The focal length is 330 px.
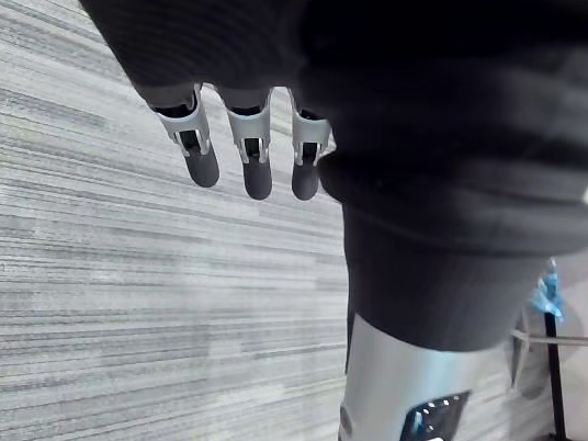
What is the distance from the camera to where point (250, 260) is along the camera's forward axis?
70.2cm

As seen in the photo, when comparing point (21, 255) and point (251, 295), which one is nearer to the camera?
point (21, 255)

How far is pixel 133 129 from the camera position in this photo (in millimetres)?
607

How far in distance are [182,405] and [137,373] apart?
0.099m

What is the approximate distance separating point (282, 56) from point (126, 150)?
600 mm

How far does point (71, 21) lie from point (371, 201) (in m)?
0.712

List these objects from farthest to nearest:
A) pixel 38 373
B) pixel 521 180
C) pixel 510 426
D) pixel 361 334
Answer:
1. pixel 510 426
2. pixel 38 373
3. pixel 361 334
4. pixel 521 180

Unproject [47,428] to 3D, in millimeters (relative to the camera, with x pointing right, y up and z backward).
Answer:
(-339, -287, -462)

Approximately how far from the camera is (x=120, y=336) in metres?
0.535

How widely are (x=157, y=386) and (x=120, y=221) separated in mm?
281

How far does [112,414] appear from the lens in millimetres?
509

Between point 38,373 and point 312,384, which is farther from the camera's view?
point 312,384

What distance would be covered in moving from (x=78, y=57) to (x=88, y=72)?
1.01 inches

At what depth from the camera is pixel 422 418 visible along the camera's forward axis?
0.236 feet

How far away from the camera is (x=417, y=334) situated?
6.7 cm

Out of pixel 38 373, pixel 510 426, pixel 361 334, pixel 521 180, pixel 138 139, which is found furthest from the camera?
pixel 510 426

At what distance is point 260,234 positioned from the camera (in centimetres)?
73.0

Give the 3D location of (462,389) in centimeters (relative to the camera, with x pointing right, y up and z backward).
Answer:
(4.0, -4.0, -7.3)

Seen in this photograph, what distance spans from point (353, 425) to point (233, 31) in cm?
9.8

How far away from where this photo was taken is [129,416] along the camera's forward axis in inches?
20.54

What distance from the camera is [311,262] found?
0.802 meters

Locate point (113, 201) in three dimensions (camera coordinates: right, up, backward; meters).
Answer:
(-0.294, 0.030, -0.567)

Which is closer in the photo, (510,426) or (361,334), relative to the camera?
(361,334)
